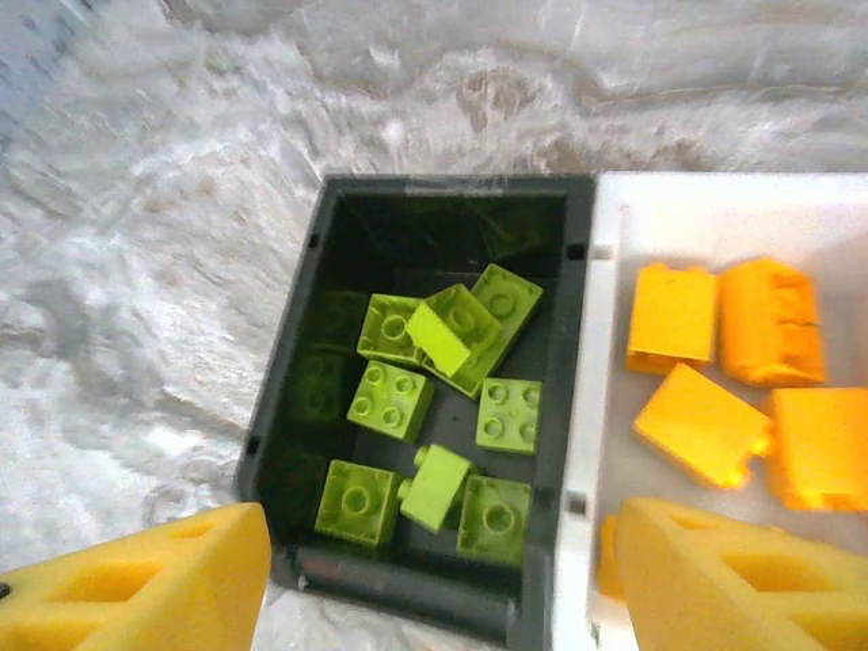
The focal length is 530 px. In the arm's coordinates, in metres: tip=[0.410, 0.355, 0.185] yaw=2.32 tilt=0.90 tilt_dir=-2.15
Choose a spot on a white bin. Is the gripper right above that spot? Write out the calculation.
White bin: at (705, 216)
Spot straight below the gripper: (518, 543)
Offset right in the picture ~ 0.079 m
Offset up in the picture ~ 0.111 m
Picture right, in the arm's axes = (cos(yaw), sin(yaw)) = (cos(2.32), sin(2.32)) = (-0.681, 0.732)
Picture up, in the arm's axes = (-sin(yaw), cos(yaw)) = (-0.732, -0.681)
Move = offset right * picture right + offset up * picture up = 0.079 * (-0.681, 0.732) + 0.111 * (-0.732, -0.681) = (-0.135, -0.018) m
New position = tip + move = (0.410, 0.355) + (-0.135, -0.018) = (0.275, 0.337) m
Distance to move = sqrt((-0.135)**2 + (-0.018)**2) = 0.136 m
Lined up (within 0.02 m)? 0.136 >= 0.02, so no
